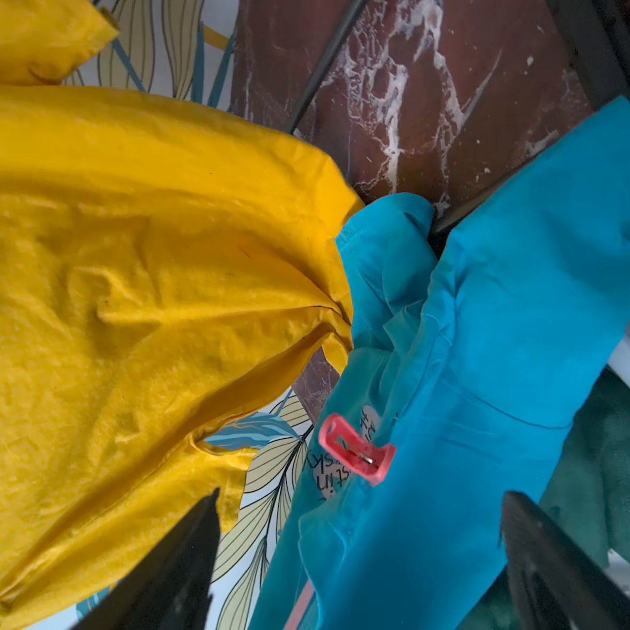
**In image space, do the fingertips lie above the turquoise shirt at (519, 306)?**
No.

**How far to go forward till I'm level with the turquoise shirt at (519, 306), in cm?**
Approx. 9.5 cm.

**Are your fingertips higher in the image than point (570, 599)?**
Yes.

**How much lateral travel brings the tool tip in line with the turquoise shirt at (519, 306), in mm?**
Right 78 mm.

